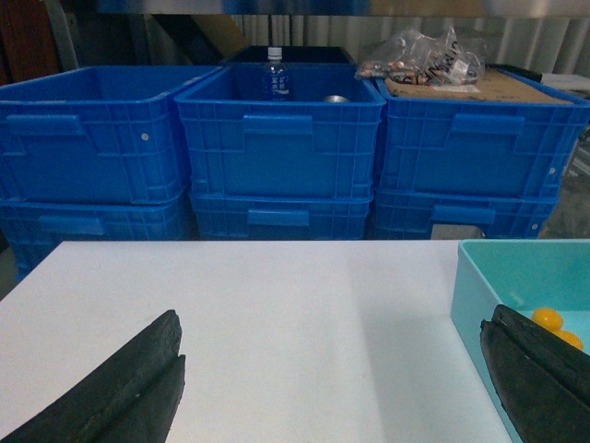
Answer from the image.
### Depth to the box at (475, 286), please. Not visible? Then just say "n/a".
37.2 cm

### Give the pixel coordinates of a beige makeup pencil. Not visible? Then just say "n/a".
n/a

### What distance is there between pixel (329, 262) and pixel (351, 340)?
15.3 cm

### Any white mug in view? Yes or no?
no

